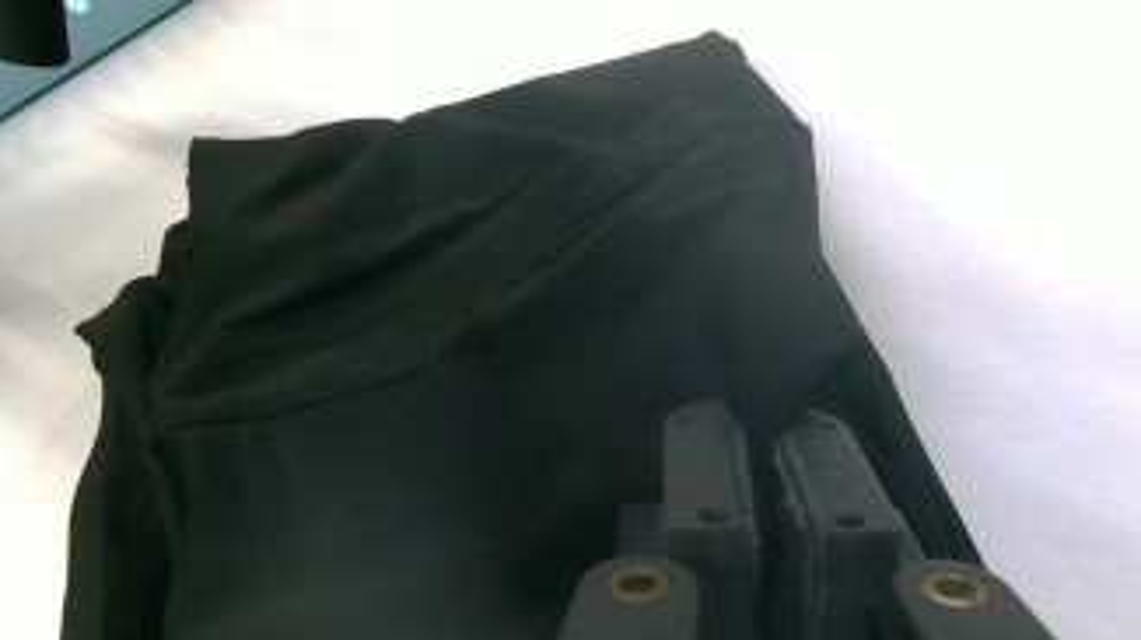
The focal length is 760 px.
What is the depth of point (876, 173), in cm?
21.8
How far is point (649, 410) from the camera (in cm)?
17.1
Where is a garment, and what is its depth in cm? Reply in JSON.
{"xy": [463, 285], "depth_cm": 21.2}
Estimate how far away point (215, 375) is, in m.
0.216
